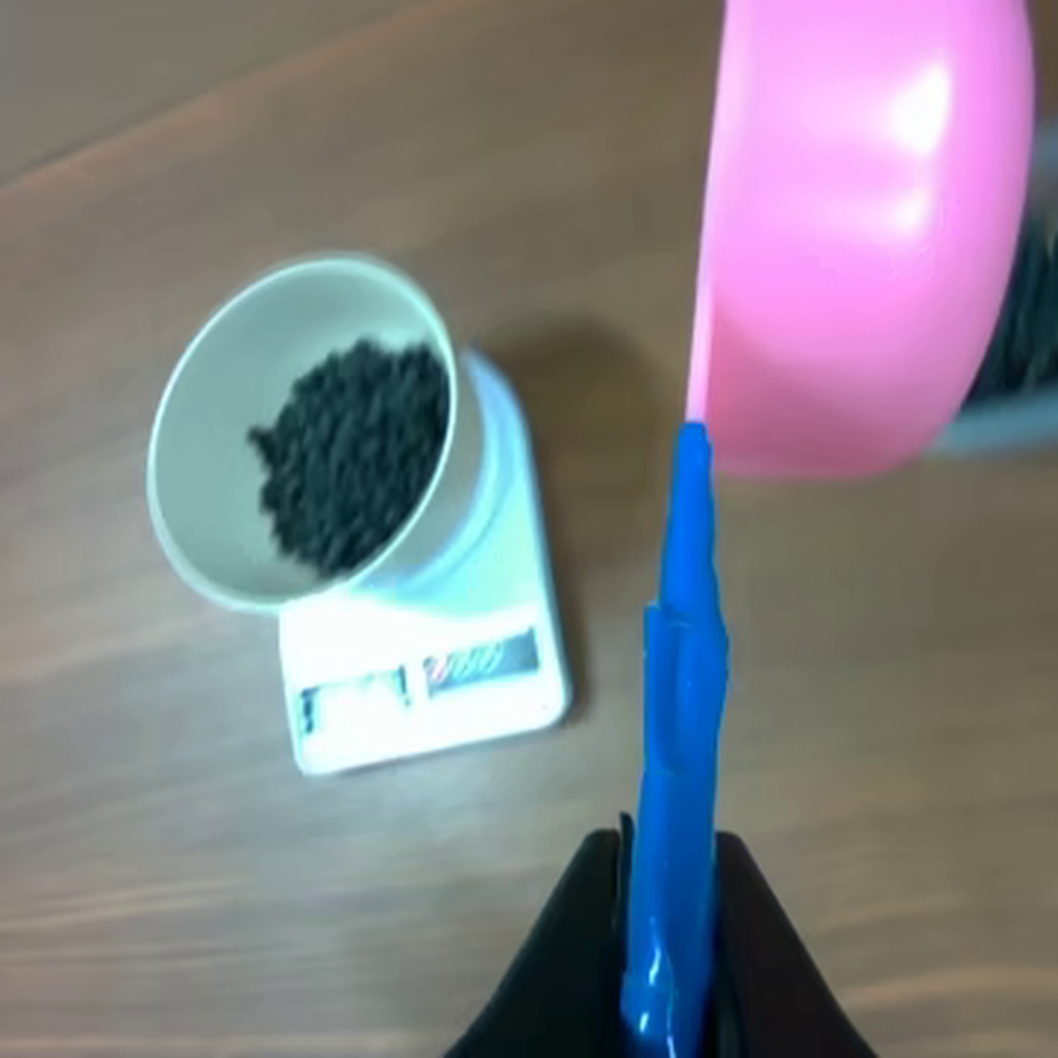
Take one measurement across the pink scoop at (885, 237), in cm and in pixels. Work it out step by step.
Real size: about 3.2 cm
Opposite edges: (703, 221), (1011, 249)
Apparent size = sqrt((1011 - 703)^2 + (249 - 221)^2) = 309 px
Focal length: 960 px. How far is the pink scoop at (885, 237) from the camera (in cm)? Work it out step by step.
Distance = focal length * real size / apparent size = 960 * 3.2 / 309 = 9.9 cm
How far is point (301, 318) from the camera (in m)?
0.481
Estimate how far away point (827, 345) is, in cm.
9.9
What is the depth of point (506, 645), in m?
0.470
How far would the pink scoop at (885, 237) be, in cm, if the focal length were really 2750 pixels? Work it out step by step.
Distance = focal length * real size / apparent size = 2750 * 3.2 / 309 = 28.5 cm
